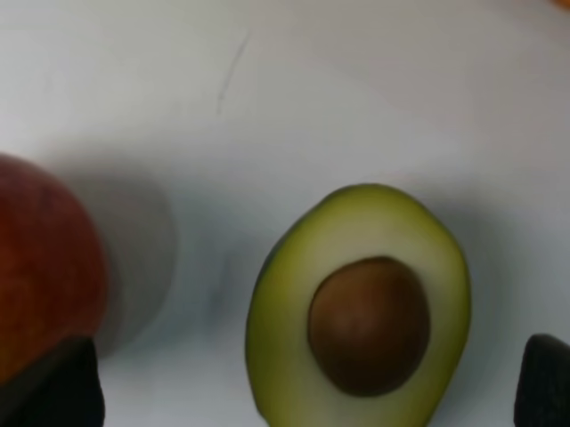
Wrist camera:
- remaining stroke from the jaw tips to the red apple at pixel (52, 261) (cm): 2.6
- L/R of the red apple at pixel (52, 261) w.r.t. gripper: left
